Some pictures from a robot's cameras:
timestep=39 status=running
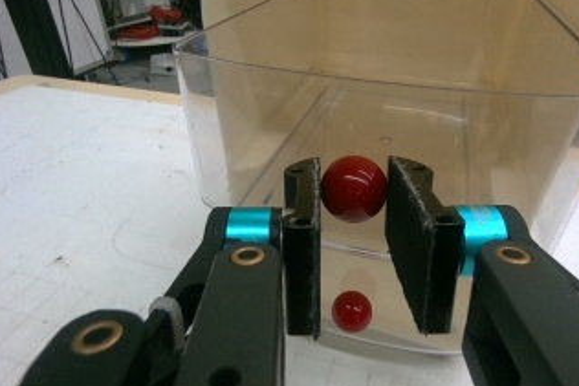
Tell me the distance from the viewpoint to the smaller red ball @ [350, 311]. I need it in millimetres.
164 mm
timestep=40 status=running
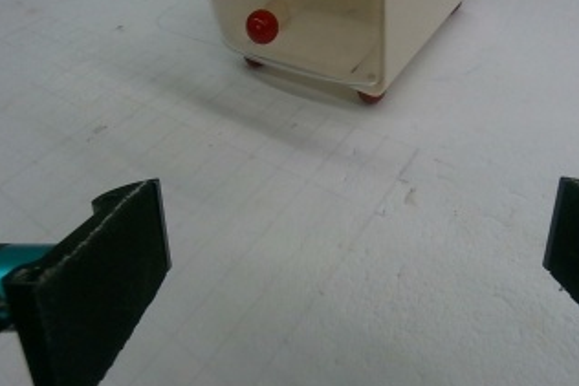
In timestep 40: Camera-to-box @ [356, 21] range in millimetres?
194 mm
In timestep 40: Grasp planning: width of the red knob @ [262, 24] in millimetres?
16 mm
